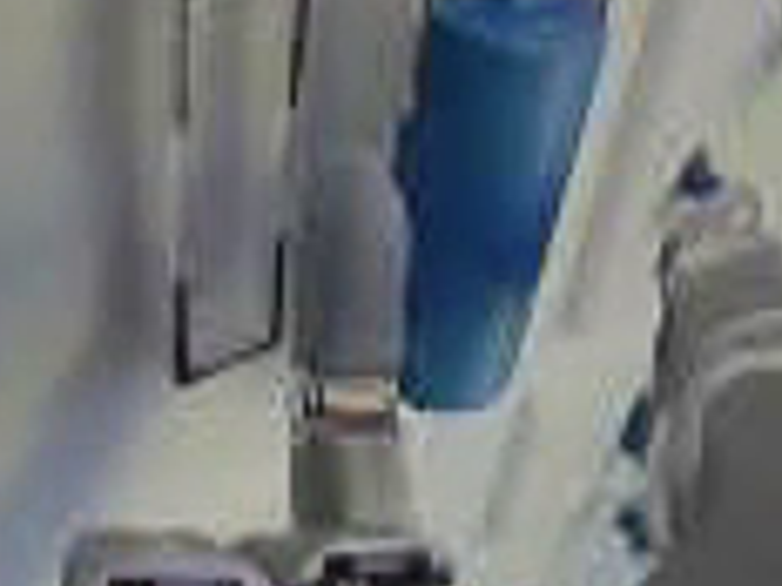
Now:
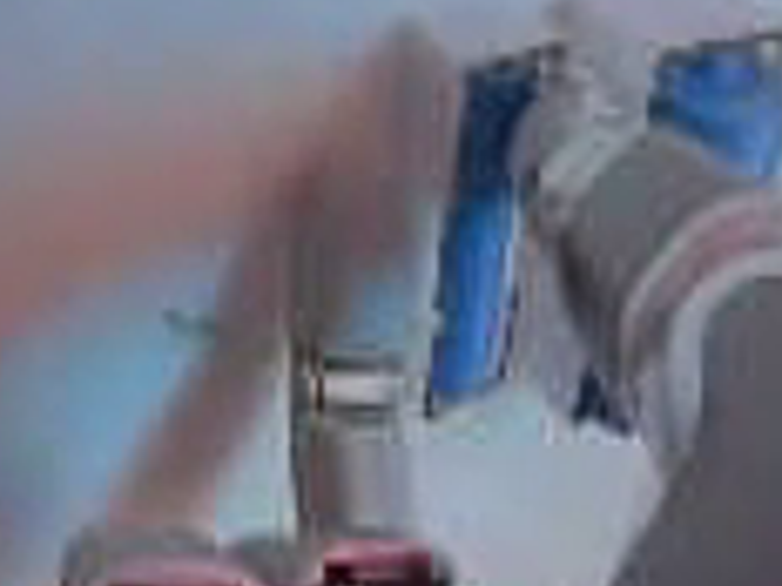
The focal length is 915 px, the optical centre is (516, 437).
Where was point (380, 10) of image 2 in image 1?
out of view
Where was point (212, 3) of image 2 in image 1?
out of view
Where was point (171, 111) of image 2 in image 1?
out of view
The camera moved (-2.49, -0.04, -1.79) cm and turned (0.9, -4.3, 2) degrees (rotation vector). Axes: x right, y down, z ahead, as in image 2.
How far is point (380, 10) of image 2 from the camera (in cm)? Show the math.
Match in image 1: out of view, so can't triangulate
Estimated depth ≈ 11.8 cm
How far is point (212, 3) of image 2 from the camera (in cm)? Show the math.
Match in image 1: out of view, so can't triangulate
Estimated depth ≈ 10.1 cm
